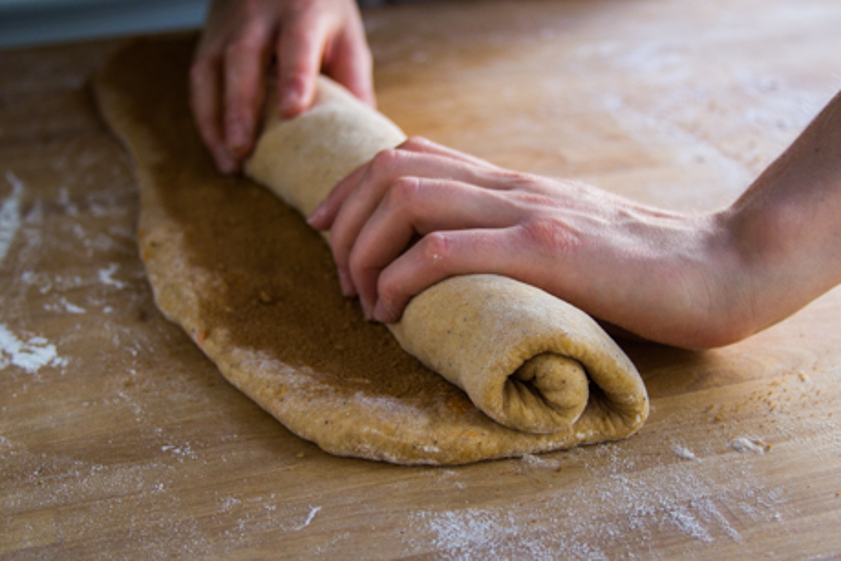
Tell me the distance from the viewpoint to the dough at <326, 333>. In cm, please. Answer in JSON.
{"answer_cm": 58.2}

